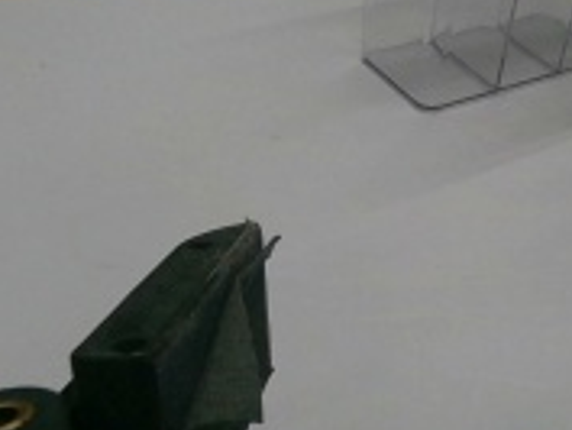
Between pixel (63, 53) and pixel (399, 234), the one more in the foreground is pixel (399, 234).
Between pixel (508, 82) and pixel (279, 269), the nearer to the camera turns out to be pixel (279, 269).
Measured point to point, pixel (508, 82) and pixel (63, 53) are 21 cm apart.
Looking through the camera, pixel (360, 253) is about 25 cm away.
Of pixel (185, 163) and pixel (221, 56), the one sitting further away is pixel (221, 56).
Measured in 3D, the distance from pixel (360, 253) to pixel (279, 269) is 3 cm.
